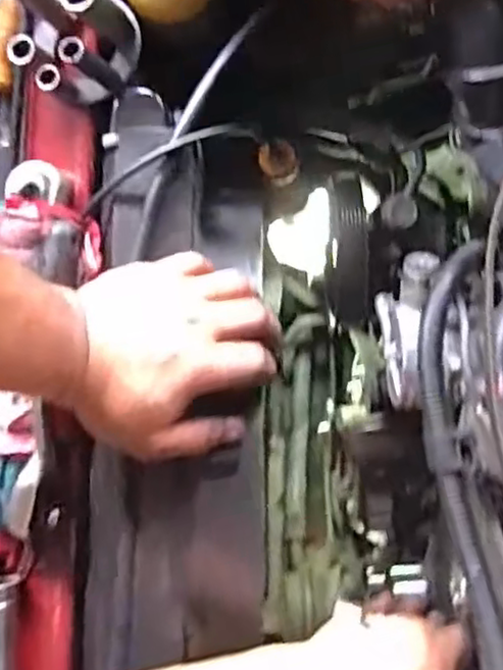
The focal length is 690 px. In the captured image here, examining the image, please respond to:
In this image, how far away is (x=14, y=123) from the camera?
52.8 cm

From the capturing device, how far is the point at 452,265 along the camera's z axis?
0.472 m

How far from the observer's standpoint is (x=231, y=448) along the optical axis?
459mm

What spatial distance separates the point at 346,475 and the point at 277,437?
30.3 centimetres

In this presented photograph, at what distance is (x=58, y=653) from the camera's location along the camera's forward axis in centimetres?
49.9

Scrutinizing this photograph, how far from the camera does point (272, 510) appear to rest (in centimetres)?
116.8

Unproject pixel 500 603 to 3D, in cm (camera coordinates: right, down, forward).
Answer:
(15.1, 15.5, 43.5)

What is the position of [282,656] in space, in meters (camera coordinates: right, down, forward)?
(0.022, 0.185, 0.455)

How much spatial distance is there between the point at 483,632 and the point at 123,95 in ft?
1.367

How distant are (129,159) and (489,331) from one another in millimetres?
269

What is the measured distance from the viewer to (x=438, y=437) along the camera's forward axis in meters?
0.442

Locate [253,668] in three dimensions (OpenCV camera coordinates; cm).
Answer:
(0.5, 18.4, 44.0)

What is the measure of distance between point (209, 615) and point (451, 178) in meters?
0.653

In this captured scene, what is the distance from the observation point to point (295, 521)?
3.442 ft

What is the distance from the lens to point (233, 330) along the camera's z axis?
0.437 meters

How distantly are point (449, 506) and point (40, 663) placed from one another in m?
0.275

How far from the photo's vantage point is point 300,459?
1092mm
